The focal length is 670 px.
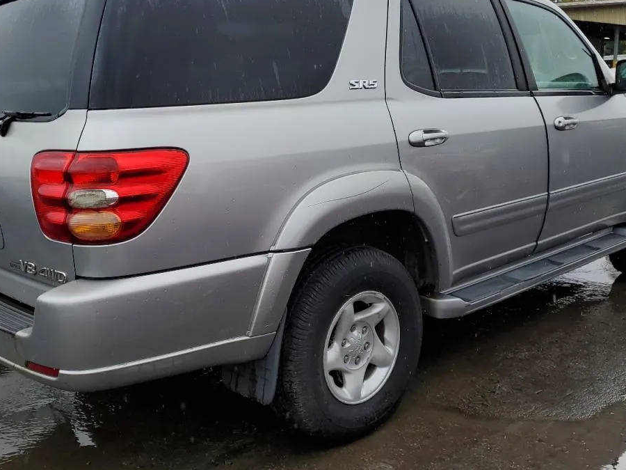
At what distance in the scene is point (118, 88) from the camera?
213 centimetres

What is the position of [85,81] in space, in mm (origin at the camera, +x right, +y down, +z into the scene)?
(-731, -493, 2129)

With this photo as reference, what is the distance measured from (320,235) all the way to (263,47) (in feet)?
2.40

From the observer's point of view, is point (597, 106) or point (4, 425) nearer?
point (4, 425)

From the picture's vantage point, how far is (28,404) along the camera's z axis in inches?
127

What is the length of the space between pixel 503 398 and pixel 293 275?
1422 mm

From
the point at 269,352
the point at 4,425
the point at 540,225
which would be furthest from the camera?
the point at 540,225

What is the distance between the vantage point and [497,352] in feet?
12.5

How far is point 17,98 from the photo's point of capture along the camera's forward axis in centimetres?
252

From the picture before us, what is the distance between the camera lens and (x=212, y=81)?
2.32 metres

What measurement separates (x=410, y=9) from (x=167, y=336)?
1837 mm

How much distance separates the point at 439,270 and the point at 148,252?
146 centimetres

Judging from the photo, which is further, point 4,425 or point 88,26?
point 4,425

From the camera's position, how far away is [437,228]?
2.97 meters

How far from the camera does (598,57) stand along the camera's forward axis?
422 centimetres

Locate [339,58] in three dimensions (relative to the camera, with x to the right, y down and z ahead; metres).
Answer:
(0.11, -0.72, 2.70)

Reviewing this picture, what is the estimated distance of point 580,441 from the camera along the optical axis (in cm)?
286

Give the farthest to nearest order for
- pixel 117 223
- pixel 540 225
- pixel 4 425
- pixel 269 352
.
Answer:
pixel 540 225 > pixel 4 425 > pixel 269 352 > pixel 117 223

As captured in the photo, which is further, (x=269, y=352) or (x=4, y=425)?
(x=4, y=425)

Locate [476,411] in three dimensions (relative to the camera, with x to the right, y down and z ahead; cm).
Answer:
(75, 81, 312)

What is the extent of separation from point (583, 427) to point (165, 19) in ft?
7.89

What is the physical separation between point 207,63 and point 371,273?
3.41ft

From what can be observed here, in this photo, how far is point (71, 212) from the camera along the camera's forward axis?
81.9 inches
